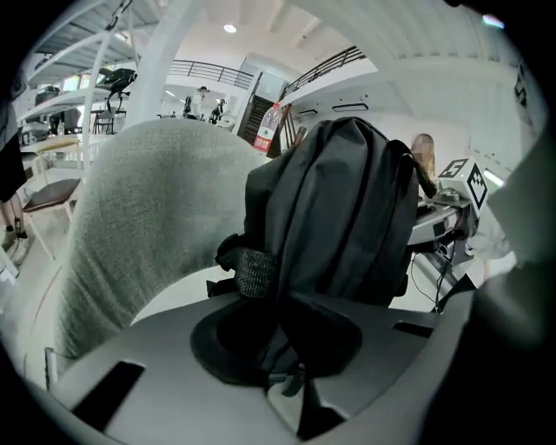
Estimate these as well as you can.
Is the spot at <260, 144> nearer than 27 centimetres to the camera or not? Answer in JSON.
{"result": false}
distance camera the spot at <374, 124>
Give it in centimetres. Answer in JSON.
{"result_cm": 216.7}
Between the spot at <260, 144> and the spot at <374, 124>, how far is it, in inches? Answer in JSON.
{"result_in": 132.8}
